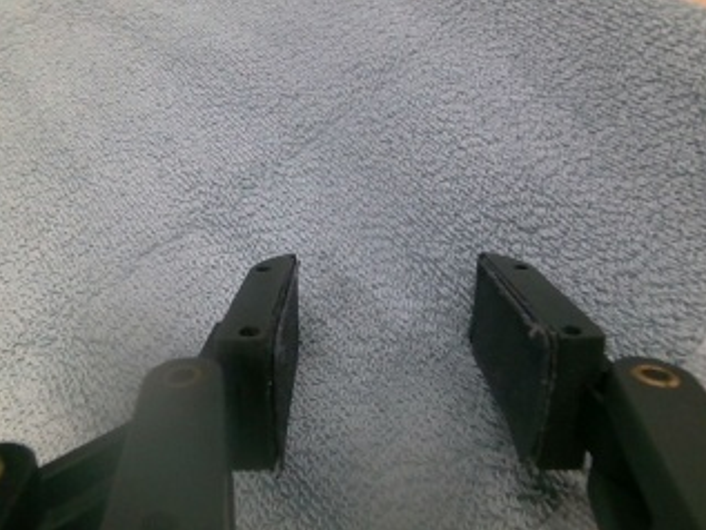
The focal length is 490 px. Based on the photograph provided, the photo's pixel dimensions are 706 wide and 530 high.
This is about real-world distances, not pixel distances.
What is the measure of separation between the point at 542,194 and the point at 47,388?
0.133m

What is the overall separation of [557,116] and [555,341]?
0.096 metres

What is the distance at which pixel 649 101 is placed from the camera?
0.139 m

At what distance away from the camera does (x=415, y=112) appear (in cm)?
15.2

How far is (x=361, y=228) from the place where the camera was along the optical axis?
0.129 meters

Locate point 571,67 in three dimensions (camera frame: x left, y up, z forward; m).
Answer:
(-0.069, 0.062, 0.153)

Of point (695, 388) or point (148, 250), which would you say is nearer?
point (695, 388)

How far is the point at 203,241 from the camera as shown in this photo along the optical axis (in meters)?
0.135

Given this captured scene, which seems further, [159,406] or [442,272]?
[442,272]

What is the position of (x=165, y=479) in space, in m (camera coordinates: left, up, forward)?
(0.020, -0.023, 0.051)

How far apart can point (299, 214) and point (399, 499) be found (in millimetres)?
78

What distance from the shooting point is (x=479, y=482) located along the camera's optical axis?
0.294 feet

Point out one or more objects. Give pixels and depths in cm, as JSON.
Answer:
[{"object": "towel", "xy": [208, 141], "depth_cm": 16.0}]

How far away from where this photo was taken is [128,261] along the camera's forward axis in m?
0.134

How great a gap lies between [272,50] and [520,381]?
0.148m

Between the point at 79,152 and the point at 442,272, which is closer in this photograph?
the point at 442,272

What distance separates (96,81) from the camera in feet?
0.588

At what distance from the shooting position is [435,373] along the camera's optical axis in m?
0.099
